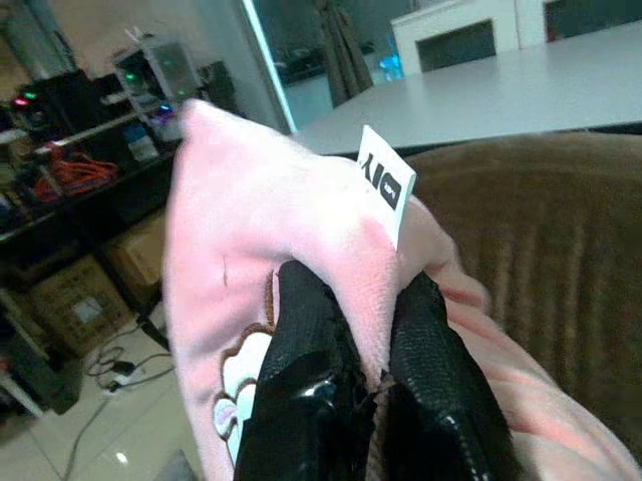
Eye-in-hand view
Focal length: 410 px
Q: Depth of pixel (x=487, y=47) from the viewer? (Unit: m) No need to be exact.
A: 1.11 m
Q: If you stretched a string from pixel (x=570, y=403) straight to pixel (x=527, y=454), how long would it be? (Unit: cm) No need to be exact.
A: 3 cm
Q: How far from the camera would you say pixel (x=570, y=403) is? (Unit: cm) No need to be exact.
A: 9 cm
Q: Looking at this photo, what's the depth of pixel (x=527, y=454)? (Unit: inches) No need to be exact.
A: 3 in
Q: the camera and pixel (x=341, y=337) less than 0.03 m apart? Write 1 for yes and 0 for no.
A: 0
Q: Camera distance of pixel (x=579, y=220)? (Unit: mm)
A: 419 mm
